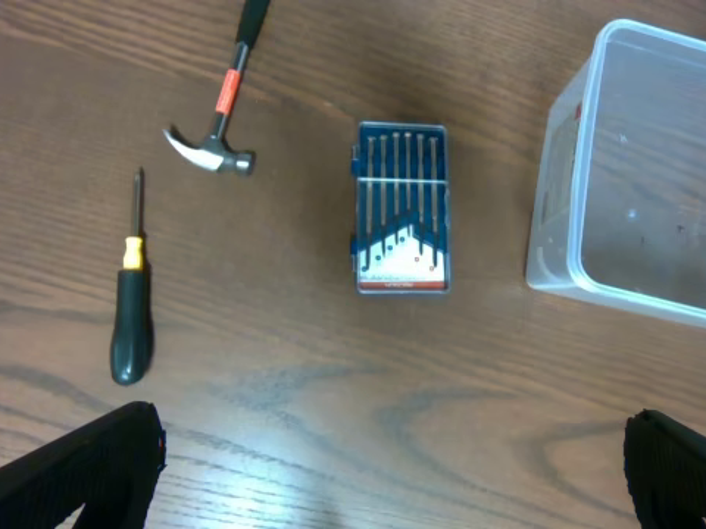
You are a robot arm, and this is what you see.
estimated depth of the spot at (627, 403)	36 cm
the spot at (59, 294) vs the spot at (589, 146) nearer	The spot at (589, 146)
camera depth of the spot at (527, 284)	37 cm
viewer distance to the spot at (664, 429)	8 cm
estimated 3D distance, the spot at (553, 324) to the spot at (664, 429)	30 cm
depth to the spot at (62, 371)	34 cm
